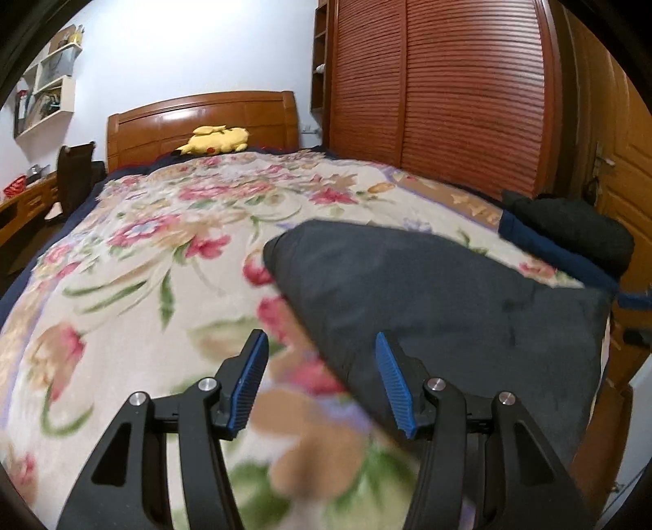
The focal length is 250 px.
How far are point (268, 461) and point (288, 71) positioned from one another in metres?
2.180

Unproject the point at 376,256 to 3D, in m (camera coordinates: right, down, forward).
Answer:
(0.050, -0.014, 0.234)

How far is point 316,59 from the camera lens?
1.479 m

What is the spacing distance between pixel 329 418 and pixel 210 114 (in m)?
1.852

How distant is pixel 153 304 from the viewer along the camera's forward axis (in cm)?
28.6

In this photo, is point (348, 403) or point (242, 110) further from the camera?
point (242, 110)

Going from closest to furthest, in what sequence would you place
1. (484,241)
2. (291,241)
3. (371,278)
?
1. (371,278)
2. (291,241)
3. (484,241)

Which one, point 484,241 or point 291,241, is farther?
point 484,241

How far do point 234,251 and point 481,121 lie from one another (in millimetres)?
887

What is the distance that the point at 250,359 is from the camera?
0.091 m

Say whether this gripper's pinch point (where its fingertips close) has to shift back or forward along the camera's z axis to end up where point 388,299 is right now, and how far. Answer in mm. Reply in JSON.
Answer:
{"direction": "forward", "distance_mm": 70}

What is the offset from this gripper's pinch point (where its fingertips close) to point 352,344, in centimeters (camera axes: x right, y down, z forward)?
(2.3, 2.4, 6.3)

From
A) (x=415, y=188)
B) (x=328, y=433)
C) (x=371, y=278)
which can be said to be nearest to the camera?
(x=328, y=433)

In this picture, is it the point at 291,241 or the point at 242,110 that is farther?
the point at 242,110

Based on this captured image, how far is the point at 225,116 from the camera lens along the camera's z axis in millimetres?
1407

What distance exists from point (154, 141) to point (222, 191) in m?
1.063

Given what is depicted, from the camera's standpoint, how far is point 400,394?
0.077 m

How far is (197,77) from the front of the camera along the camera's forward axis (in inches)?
47.48

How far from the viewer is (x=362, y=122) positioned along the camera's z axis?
1.206m

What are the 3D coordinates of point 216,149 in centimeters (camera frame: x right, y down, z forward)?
(-65.4, -73.9, 129.2)

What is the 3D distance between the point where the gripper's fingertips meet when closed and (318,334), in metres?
0.097

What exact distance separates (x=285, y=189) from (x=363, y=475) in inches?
30.54

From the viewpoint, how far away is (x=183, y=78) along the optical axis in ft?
3.792

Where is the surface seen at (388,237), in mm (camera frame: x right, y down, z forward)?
(67, -35, 256)

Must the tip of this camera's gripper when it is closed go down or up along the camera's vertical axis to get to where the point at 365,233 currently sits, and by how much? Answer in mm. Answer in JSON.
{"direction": "up", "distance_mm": 76}

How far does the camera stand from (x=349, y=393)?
0.196m

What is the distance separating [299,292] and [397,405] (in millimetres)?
182
